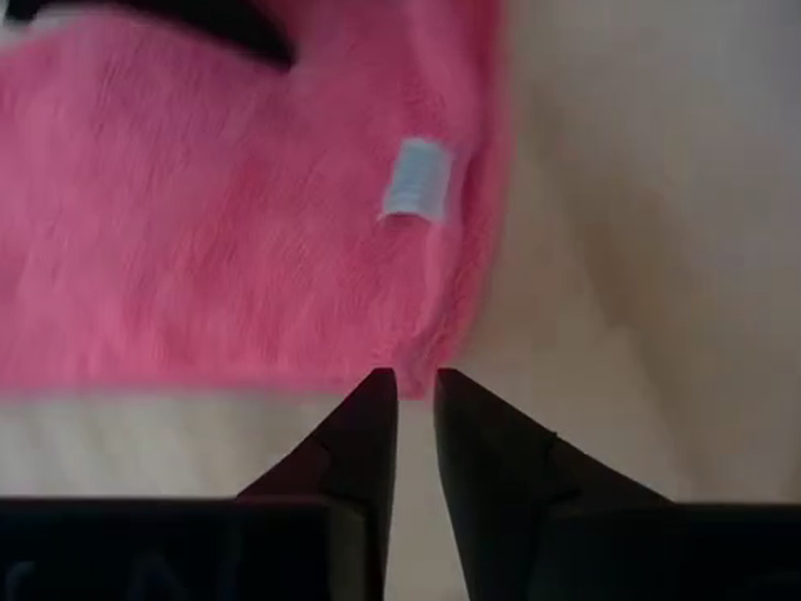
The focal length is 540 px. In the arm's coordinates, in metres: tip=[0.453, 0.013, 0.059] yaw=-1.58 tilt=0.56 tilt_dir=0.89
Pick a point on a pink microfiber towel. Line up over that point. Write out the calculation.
Pink microfiber towel: pixel (149, 191)
Where the gripper would land: (496, 367)
Gap right in the picture ≈ -0.131 m
Gap up in the picture ≈ 0.063 m
Picture right, in the arm's axes = (cos(yaw), sin(yaw)) = (cos(-1.58), sin(-1.58)) = (-0.009, -1.000)
Picture up, in the arm's axes = (-sin(yaw), cos(yaw)) = (1.000, -0.009)
Move = gap right × picture right + gap up × picture up = -0.131 × (-0.009, -1.000) + 0.063 × (1.000, -0.009) = (0.064, 0.130) m
Goal = tip + move = (0.453, 0.013) + (0.064, 0.130) = (0.517, 0.143) m
Length of the move = √(0.064² + 0.130²) = 0.145 m
Already lined up (within 0.02 m)? 0.145 ≥ 0.02, so no
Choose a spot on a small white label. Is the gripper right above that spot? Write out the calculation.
Small white label: pixel (416, 194)
Where the gripper would land: (496, 367)
Gap right in the picture ≈ -0.021 m
Gap up in the picture ≈ 0.052 m
Picture right, in the arm's axes = (cos(yaw), sin(yaw)) = (cos(-1.58), sin(-1.58)) = (-0.009, -1.000)
Picture up, in the arm's axes = (-sin(yaw), cos(yaw)) = (1.000, -0.009)
Move = gap right × picture right + gap up × picture up = -0.021 × (-0.009, -1.000) + 0.052 × (1.000, -0.009) = (0.052, 0.021) m
Goal = tip + move = (0.453, 0.013) + (0.052, 0.021) = (0.505, 0.034) m
Length of the move = √(0.052² + 0.021²) = 0.056 m
Lined up (within 0.02 m)? 0.056 ≥ 0.02, so no
